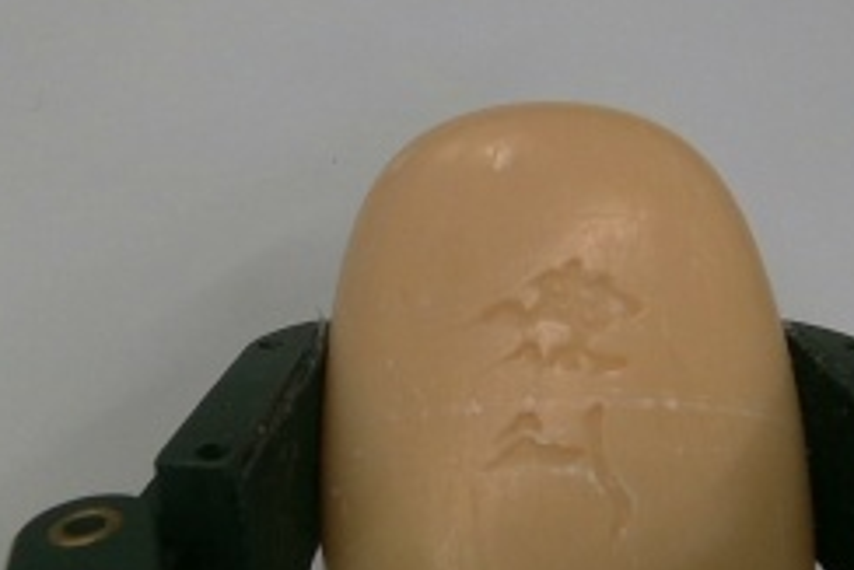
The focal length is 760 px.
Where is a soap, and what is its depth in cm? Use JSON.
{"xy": [568, 515], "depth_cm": 7.3}
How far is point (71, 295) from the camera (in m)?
0.170
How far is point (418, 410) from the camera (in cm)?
7.8
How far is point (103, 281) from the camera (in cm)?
17.2
